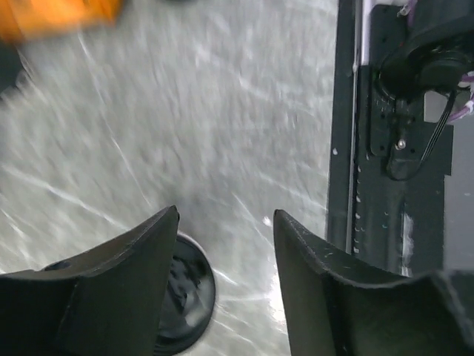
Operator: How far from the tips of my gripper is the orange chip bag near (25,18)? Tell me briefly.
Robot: Estimated at 0.348 meters.
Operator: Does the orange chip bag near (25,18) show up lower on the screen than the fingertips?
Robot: No.
